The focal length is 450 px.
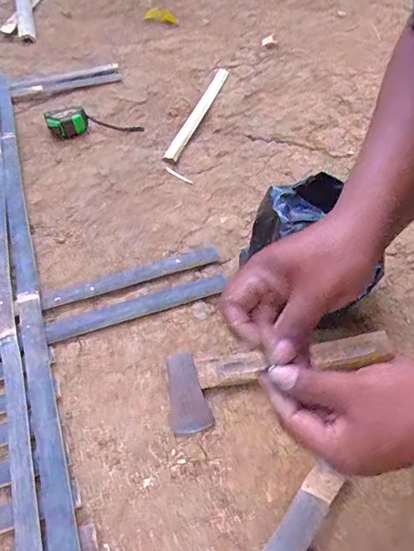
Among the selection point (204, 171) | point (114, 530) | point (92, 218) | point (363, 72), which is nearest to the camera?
point (114, 530)

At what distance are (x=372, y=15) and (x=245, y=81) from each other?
655 mm

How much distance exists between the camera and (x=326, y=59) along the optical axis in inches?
46.72

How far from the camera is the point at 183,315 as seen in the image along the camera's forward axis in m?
0.586

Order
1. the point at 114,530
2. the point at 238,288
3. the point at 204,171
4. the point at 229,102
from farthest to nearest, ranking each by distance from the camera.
1. the point at 229,102
2. the point at 204,171
3. the point at 114,530
4. the point at 238,288

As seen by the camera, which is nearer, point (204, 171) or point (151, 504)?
point (151, 504)

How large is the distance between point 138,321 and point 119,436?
152 millimetres

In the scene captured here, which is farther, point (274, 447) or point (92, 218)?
point (92, 218)

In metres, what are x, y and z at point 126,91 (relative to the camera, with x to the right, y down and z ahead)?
(-0.183, -0.418, 1.030)

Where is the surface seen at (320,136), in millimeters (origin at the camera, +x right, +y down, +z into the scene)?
(235, -289, 950)

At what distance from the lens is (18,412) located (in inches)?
18.29

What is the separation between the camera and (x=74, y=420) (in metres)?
0.481

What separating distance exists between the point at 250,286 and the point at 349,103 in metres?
0.869

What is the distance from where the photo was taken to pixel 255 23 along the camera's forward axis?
1.383 meters

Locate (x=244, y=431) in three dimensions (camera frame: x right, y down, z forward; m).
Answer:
(0.041, 0.172, 0.484)

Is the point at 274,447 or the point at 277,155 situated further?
the point at 277,155

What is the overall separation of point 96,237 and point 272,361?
0.441 meters

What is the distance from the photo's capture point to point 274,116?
3.220ft

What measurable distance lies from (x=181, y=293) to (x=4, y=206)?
33.3cm

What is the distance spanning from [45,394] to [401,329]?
17.88 inches

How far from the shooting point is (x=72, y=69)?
1.065 meters

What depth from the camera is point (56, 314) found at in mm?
580

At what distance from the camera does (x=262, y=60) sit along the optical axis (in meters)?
1.142
